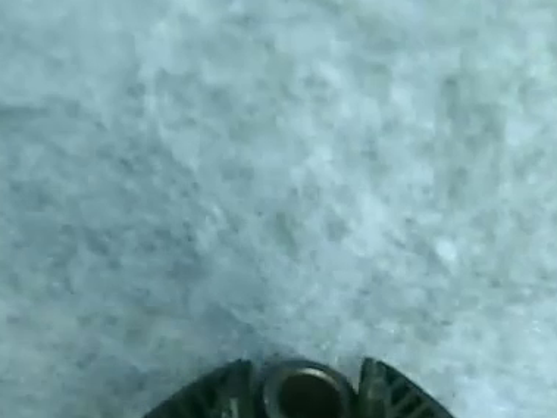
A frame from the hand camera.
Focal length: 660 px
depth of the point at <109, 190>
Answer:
11.1cm, roughly.
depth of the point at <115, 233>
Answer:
11.5cm, roughly.
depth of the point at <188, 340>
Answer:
12.5cm, roughly.
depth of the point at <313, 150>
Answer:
10.4cm, roughly.
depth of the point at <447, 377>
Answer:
12.3cm, roughly.
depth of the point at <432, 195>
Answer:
10.5cm, roughly.
